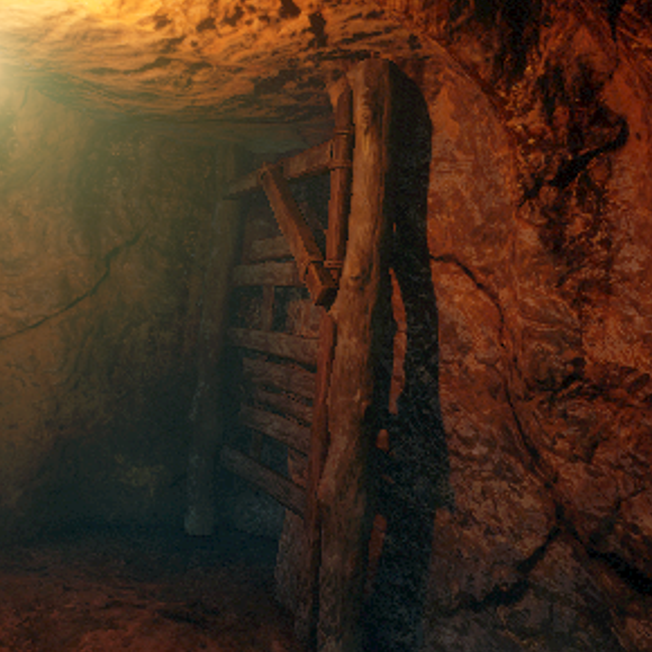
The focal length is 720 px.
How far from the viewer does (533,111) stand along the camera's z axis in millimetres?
3977

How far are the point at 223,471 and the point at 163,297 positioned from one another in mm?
2236

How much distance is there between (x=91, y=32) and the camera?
4.94 meters

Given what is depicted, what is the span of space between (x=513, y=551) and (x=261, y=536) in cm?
413

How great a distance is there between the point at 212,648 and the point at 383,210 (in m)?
3.46

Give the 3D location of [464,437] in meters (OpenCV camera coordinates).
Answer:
(1.05, 0.82, 5.55)

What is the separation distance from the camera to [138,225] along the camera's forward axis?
27.6 feet

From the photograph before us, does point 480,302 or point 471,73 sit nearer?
point 471,73

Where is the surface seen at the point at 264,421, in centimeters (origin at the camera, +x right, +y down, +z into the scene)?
(-63, 93, 738)

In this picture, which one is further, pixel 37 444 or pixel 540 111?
pixel 37 444

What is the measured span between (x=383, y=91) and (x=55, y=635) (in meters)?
4.79

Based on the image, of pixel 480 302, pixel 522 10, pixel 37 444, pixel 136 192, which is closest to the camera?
pixel 522 10

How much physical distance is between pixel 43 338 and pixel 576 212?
5792mm

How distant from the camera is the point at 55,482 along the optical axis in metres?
7.84

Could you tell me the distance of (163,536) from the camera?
833cm

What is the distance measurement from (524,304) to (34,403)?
5528 mm

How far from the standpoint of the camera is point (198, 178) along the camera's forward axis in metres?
8.65

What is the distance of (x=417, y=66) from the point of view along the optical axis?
17.4ft

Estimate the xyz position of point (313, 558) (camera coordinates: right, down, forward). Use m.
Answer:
(-0.10, 1.80, 5.83)

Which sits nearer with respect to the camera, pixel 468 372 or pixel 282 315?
pixel 468 372

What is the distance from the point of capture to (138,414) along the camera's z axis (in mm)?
8596

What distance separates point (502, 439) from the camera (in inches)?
204

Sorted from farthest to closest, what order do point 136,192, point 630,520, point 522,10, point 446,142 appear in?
point 136,192 > point 446,142 > point 630,520 > point 522,10
